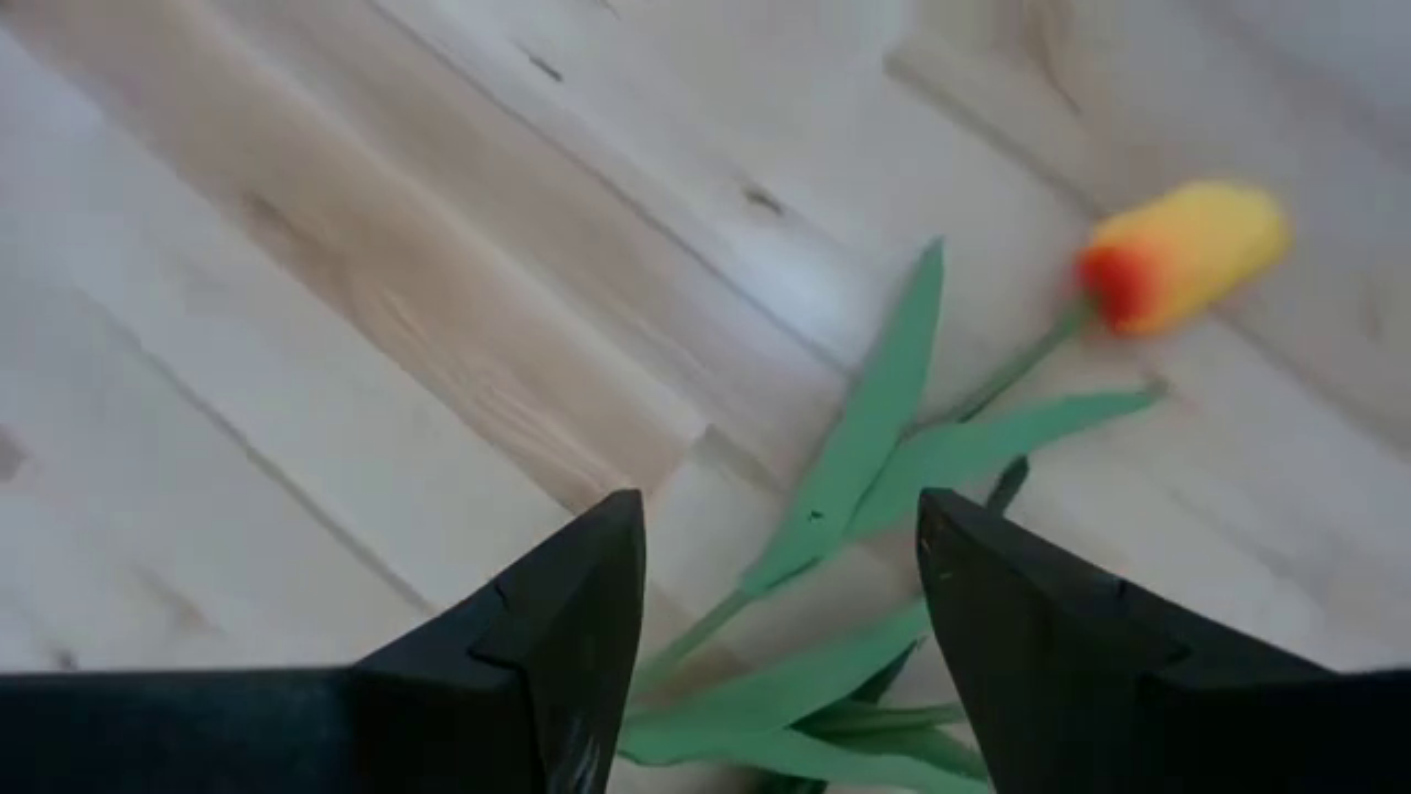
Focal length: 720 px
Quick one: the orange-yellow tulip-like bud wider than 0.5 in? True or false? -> true
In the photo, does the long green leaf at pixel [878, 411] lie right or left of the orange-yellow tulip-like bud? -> left
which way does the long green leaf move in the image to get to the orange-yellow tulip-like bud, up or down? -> up
